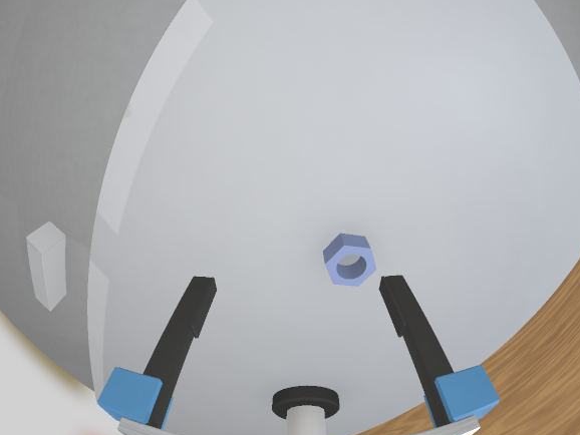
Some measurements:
Relative to the camera, the nut at pixel (353, 270) sits at a depth of 6.8 in.
Relative to the camera, the surface at (482, 306) sits at a depth of 7.9 in.
Relative to the camera, the surface at (96, 52) sits at a depth of 29.2 in.
Relative to the camera, the surface at (304, 292) sits at a depth of 7.6 in.
Relative to the camera, the surface at (548, 128) sits at a depth of 4.9 in.
